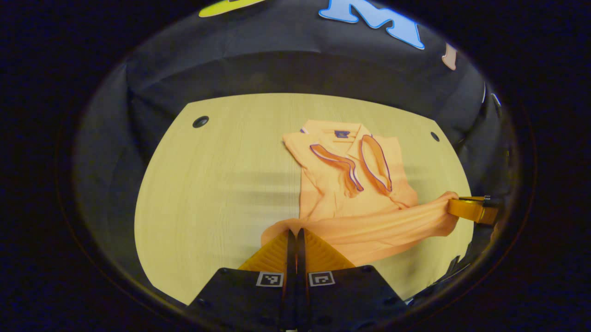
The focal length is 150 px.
Comparing the spot at pixel (386, 236) and the spot at pixel (196, 187), the smaller distance from the camera belongs to the spot at pixel (386, 236).
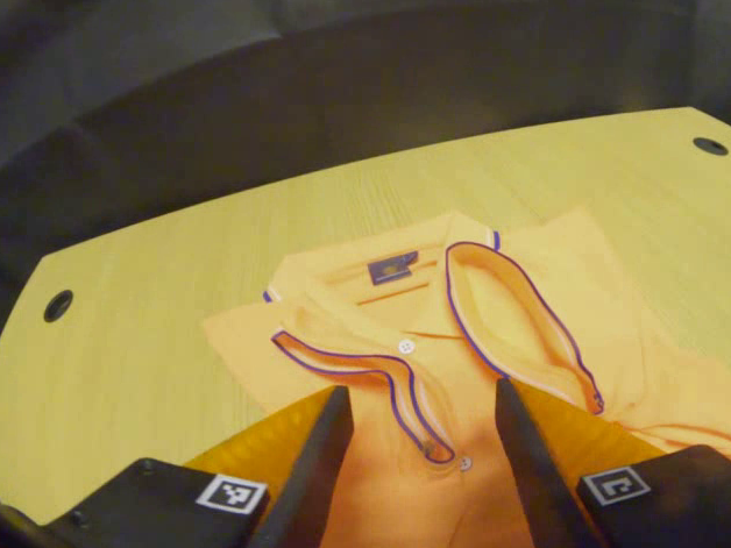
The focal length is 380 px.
Comparing the orange shirt at (418, 505) and the neck label at (392, 268), the smaller distance from the camera belongs to the orange shirt.
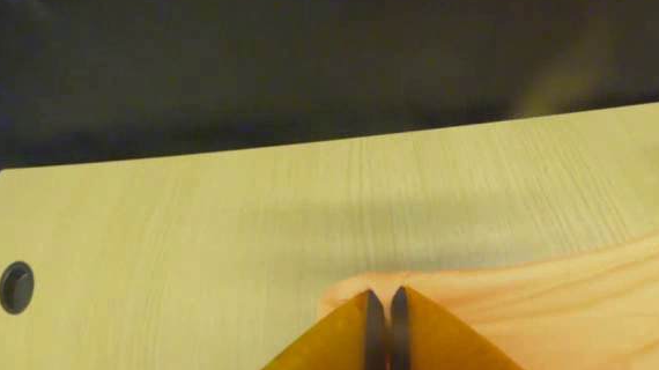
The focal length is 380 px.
Comparing the pale wooden table at (201, 238) and the orange polo shirt at (639, 331), the smaller distance from the camera belongs to the orange polo shirt.
